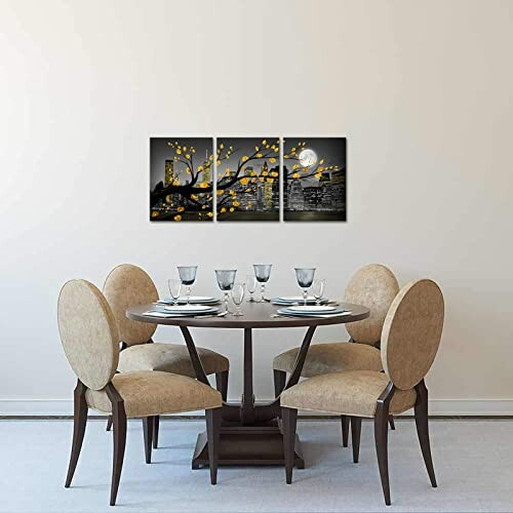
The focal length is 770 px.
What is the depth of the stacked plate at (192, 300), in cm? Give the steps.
Endpoints: (158, 300), (220, 301)
Real span ≈ 31.3 cm
Apparent span = sqrt((220 - 158)^2 + (301 - 300)^2) = 62 px
Distance = focal length * real span / apparent span = 770 * 31.3 / 62 = 388.7 cm
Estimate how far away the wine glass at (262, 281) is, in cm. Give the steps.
Endpoints: (262, 264), (262, 301)
Real span ≈ 18.6 cm
Apparent span = 301 - 264 = 37 px
Distance = focal length * real span / apparent span = 770 * 18.6 / 37 = 387.1 cm
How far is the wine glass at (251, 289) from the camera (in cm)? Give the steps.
Endpoints: (251, 274), (251, 302)
Real span ≈ 14.1 cm
Apparent span = 302 - 274 = 28 px
Distance = focal length * real span / apparent span = 770 * 14.1 / 28 = 387.8 cm
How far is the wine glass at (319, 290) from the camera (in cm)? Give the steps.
Endpoints: (319, 279), (317, 305)
Real span ≈ 12.5 cm
Apparent span = sqrt((319 - 317)^2 + (305 - 279)^2) = 26 px
Distance = focal length * real span / apparent span = 770 * 12.5 / 26 = 370.2 cm
